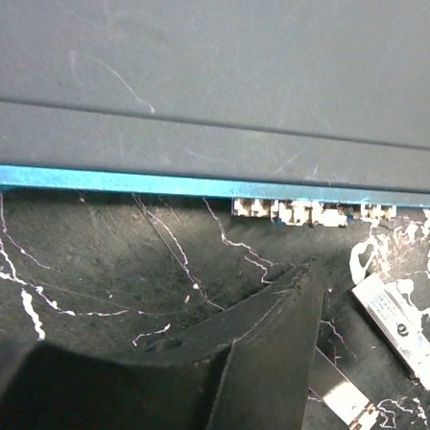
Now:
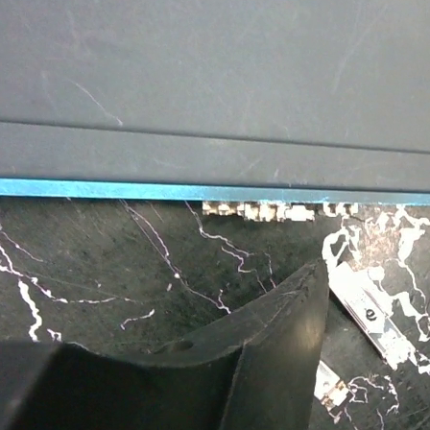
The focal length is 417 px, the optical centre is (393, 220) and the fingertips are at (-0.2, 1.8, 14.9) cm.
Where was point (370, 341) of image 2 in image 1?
[400, 359]
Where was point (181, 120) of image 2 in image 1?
[217, 109]
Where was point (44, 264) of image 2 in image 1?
[51, 271]
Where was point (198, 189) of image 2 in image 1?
[233, 185]
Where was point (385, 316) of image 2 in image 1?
[416, 331]
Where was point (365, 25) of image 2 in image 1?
[406, 20]
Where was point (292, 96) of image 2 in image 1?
[333, 89]
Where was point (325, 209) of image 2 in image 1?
[362, 211]
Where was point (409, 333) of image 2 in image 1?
out of view
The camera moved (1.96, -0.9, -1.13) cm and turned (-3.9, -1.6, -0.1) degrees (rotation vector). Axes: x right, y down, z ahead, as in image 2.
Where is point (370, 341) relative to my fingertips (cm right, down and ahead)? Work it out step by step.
Same point in image 1: (400, 359)
Lens distortion: small
Corrected for the turn = (400, 359) rotated by (3.9, 1.6, 0.1) degrees = (411, 328)
Parallax in x = 411 - 370 = 41 px
Pixels from centre = 411 - 393 = 18 px
Depth = (focal length × move right - pixels from centre × move ahead) / parallax = (417 × 1.96 - 18 × (-1.13)) / 41 = (817.32 - (-20.34)) / 41 = 837.66 / 41 = 20.4 cm
Right of the camera = (x - centre x) × depth / focal length = (370 - 393) × 20.4 / 417 = -1.1 cm
Down from the camera = (y - centre y) × depth / focal length = (341 - 220) × 20.4 / 417 = 5.9 cm
Offset = (right, down, depth) - fingertips = (-1.1, 5.9, 20.4) - (-0.2, 1.8, 14.9) = (-0.9, 4.1, 5.5) cm
Between the fingers? no
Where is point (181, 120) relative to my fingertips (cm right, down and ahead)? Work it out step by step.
Same point in image 1: (217, 109)
Lens distortion: small
Corrected for the turn = (217, 109) rotated by (3.9, 1.6, 0.1) degrees = (227, 79)
Parallax in x = 227 - 181 = 46 px
Pixels from centre = 227 - 393 = -166 px
Depth = (focal length × move right - pixels from centre × move ahead) / parallax = (417 × 1.96 - (-166) × (-1.13)) / 46 = (817.32 - 187.58) / 46 = 629.74 / 46 = 13.7 cm
Right of the camera = (x - centre x) × depth / focal length = (181 - 393) × 13.7 / 417 = -7.0 cm
Down from the camera = (y - centre y) × depth / focal length = (120 - 220) × 13.7 / 417 = -3.3 cm
Offset = (right, down, depth) - fingertips = (-7.0, -3.3, 13.7) - (-0.2, 1.8, 14.9) = (-6.8, -5.1, -1.2) cm
Between the fingers? no
